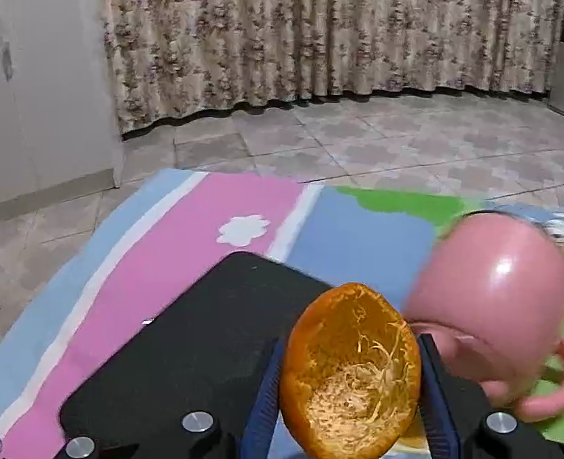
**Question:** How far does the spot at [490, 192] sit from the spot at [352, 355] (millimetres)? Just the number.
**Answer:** 1389

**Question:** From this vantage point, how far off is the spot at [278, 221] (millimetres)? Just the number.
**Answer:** 292

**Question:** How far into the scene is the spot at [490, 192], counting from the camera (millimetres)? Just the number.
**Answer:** 1281

